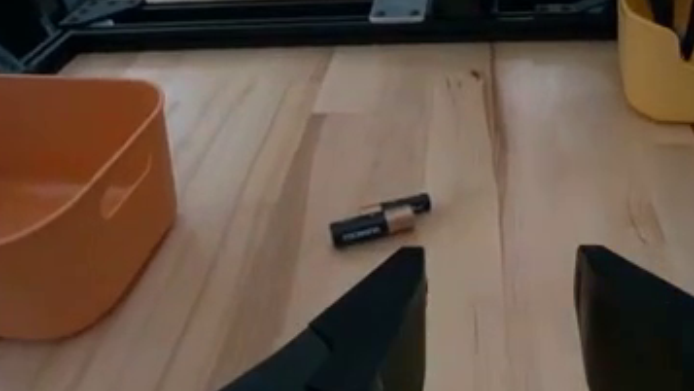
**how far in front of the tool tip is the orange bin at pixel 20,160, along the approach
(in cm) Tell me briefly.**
About 28.2 centimeters, forward only.

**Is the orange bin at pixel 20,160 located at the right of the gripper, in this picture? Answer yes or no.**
No

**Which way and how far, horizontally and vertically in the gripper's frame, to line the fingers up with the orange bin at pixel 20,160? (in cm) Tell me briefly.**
Shift 28.0 centimeters to the left and 7.9 centimeters down.

